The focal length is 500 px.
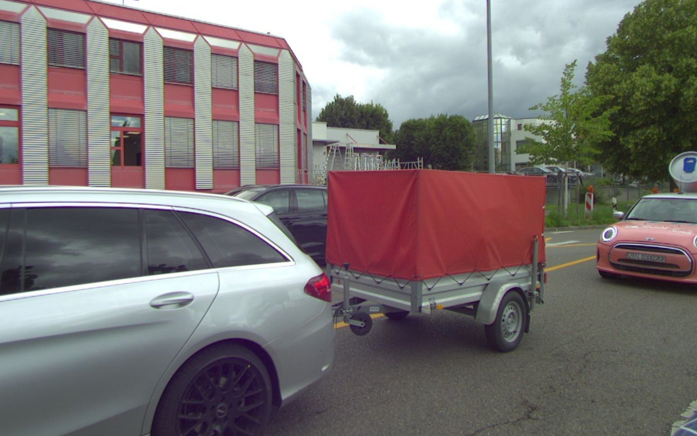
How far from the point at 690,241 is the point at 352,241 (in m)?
5.73

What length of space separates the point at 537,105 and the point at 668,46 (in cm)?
899

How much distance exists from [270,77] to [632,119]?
1833 centimetres

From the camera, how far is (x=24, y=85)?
1582cm

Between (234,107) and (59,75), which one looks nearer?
(59,75)

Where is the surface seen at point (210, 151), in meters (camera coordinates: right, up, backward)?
(-5.90, 2.69, -20.55)

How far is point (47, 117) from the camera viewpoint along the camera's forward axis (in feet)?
53.8

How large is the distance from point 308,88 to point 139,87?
11.6 metres

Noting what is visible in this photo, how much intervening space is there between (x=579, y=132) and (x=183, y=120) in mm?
16130

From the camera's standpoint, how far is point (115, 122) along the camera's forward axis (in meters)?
20.4

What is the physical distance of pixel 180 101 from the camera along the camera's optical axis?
776 inches

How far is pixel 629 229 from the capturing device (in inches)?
330

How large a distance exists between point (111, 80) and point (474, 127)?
65.8 m

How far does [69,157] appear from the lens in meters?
16.9

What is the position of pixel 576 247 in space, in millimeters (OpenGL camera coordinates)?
(5365, -638, -12526)

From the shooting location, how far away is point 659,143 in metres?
24.8

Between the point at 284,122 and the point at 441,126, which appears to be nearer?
the point at 284,122

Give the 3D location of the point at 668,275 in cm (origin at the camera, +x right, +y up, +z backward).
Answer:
(463, -78, -786)

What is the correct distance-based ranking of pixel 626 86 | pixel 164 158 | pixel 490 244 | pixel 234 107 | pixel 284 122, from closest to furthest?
pixel 490 244 < pixel 164 158 < pixel 234 107 < pixel 284 122 < pixel 626 86

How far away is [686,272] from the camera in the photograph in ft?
25.5

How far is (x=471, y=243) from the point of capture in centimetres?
454

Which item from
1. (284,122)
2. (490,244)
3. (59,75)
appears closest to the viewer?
(490,244)

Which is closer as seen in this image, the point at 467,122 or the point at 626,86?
the point at 626,86
